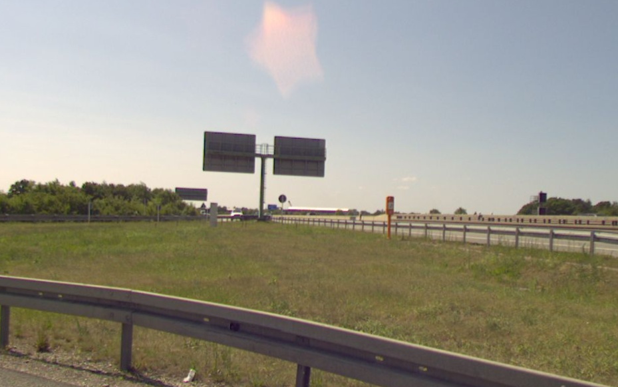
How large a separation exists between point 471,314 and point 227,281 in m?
5.68

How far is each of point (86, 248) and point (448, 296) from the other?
15781 millimetres

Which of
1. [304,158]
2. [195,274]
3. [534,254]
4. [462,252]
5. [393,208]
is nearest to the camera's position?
[195,274]

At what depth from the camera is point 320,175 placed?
76.0 metres

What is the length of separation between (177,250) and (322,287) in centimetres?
1100

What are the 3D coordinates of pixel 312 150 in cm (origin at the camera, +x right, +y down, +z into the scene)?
(41, -470, 7523)

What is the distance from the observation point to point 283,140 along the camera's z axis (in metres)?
74.9

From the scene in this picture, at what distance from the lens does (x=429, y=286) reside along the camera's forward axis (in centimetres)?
1212

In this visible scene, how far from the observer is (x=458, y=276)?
14532 mm

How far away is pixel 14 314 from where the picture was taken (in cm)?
954

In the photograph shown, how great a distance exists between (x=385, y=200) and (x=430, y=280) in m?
17.1

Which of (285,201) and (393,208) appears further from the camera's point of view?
(285,201)

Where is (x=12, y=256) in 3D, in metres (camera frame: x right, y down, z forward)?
(-8.89, 1.85, 19.66)

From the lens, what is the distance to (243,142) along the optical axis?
73734 millimetres

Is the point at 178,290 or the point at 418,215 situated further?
the point at 418,215

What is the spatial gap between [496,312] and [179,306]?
178 inches

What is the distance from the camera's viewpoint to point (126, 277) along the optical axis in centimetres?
1454

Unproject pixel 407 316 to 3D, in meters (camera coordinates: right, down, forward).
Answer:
(1.32, 1.59, 8.89)

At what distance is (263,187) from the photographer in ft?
240

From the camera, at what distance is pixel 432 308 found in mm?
9184

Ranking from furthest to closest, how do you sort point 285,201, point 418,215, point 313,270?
point 285,201 > point 418,215 > point 313,270

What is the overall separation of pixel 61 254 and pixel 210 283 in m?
9.45

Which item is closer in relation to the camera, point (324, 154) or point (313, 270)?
point (313, 270)
